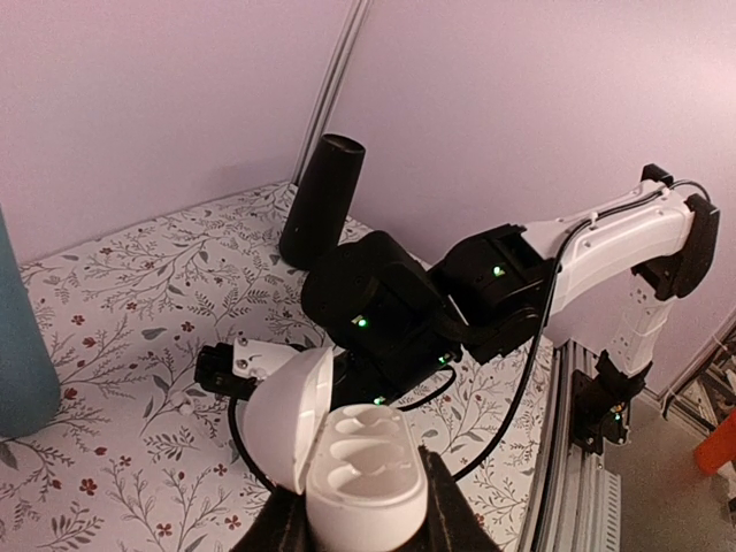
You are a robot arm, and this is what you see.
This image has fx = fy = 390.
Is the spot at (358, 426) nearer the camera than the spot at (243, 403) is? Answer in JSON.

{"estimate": true}

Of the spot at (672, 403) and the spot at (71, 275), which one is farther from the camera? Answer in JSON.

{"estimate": "spot at (672, 403)"}

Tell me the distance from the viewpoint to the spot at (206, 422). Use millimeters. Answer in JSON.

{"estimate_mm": 360}

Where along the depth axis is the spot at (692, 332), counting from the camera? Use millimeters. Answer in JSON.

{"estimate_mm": 620}

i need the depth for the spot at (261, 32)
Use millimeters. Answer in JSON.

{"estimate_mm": 570}

